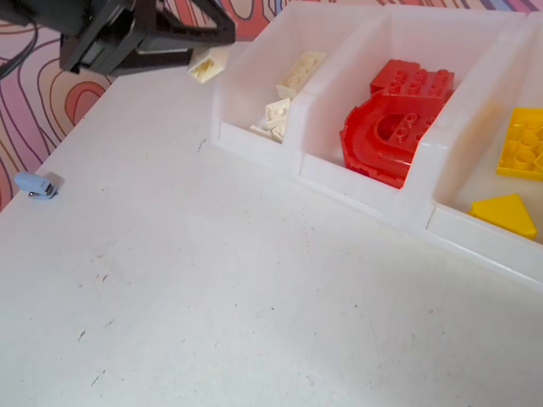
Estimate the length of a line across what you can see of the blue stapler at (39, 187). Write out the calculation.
True size ≈ 6.5 cm
Edge pixels: (14, 180), (57, 192)
Apparent size = √((57 − 14)² + (192 − 180)²) = 45 px
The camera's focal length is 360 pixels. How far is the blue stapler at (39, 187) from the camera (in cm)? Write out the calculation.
Distance from the camera = focal length × true size ÷ apparent size = 360 × 6.5 ÷ 45 = 52.0 cm
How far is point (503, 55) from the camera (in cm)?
27.3
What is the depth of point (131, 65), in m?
0.26
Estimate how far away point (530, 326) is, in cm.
24.4
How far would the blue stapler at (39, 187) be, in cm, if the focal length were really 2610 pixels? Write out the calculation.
Distance from the camera = focal length × true size ÷ apparent size = 2610 × 6.5 ÷ 45 = 377.0 cm
